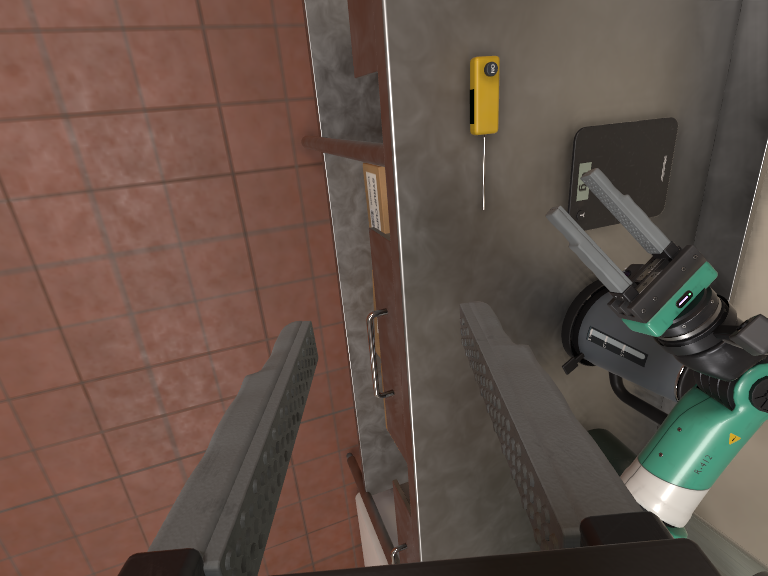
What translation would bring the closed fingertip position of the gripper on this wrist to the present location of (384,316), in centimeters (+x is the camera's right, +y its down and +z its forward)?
(0.0, 3.7, 65.4)

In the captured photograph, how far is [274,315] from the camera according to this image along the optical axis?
5.144 ft

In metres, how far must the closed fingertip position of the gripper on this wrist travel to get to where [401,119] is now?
0.487

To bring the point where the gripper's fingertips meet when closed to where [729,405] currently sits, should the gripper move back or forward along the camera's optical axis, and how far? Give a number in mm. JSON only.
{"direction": "forward", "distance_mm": 239}

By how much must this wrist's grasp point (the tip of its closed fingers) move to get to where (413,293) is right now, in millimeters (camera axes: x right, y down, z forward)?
(45, -8, 518)

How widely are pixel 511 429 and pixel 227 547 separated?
6.2cm

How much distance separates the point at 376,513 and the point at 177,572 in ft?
5.628

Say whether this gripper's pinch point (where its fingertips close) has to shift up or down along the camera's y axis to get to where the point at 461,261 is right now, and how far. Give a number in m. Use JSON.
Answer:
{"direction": "up", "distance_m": 0.059}

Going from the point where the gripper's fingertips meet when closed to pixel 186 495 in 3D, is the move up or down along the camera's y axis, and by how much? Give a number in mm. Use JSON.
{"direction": "down", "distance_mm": 25}

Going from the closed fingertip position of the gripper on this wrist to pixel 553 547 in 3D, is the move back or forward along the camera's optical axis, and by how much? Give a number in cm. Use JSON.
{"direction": "back", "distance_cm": 9.4}

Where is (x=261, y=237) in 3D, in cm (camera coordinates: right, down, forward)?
(-41.3, -17.0, 146.0)

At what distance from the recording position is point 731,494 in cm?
93.3

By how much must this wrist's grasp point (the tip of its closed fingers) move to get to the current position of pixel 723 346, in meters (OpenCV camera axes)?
(0.301, 0.035, 0.219)

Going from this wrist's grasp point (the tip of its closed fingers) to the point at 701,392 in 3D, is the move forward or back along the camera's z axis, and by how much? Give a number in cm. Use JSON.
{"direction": "forward", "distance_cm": 27.4}

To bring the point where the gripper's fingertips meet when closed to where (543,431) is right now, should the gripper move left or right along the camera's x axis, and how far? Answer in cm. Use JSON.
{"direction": "right", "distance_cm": 3.2}

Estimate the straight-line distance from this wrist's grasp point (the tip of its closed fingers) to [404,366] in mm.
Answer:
587

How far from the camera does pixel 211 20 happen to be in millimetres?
1215

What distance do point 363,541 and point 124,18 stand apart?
2.128 m

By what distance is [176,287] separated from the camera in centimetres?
141.7

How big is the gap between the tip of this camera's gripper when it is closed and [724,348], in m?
0.375
